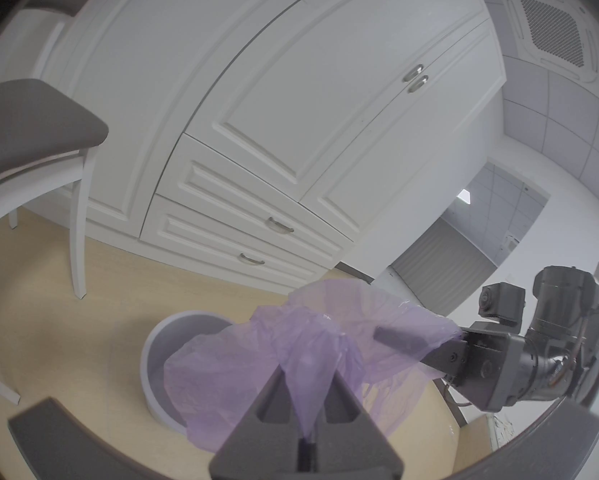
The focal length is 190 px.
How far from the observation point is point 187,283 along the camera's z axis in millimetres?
609

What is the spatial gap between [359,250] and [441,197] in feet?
3.998

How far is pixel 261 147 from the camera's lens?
1.578 feet

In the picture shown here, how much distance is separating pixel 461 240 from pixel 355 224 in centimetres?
659.0

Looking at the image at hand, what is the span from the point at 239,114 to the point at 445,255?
22.750ft

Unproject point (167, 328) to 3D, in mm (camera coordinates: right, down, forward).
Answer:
(-224, 145, 254)

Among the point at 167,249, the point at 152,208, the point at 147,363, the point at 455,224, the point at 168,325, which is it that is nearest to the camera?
the point at 147,363

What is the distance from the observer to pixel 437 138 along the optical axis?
0.627 meters

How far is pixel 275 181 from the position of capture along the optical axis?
55.6 centimetres

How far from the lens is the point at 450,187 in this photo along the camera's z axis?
70.38 inches

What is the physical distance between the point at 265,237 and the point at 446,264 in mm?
6672

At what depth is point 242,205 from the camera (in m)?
0.561

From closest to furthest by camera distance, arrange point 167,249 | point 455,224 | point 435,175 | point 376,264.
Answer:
point 167,249
point 435,175
point 376,264
point 455,224

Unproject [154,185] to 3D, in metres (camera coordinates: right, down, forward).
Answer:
(-0.396, -0.154, 0.426)

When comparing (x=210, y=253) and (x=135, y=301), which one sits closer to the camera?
(x=135, y=301)

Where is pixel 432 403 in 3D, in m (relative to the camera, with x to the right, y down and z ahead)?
(1.162, 1.400, 1.019)

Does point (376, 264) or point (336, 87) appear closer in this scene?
point (336, 87)

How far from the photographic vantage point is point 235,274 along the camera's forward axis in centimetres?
74.6

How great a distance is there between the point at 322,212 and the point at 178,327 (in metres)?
0.573

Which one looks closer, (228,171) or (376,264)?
(228,171)

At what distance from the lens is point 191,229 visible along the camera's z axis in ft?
1.812

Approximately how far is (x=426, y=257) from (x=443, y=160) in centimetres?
515.2

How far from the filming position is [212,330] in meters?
0.343
